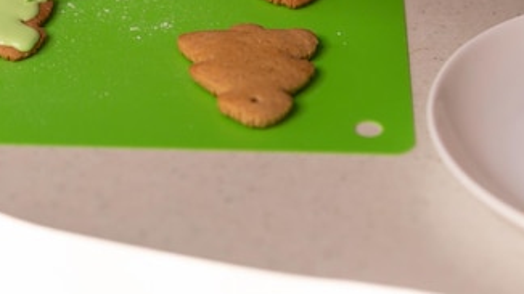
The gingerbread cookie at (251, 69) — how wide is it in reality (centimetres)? Around 7.3 cm, I'd say.
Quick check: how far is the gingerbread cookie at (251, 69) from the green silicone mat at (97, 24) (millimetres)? Just about 102 mm.
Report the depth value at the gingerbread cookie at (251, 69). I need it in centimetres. Its depth is about 128.3 cm.
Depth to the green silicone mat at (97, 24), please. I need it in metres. Approximately 1.333 m.
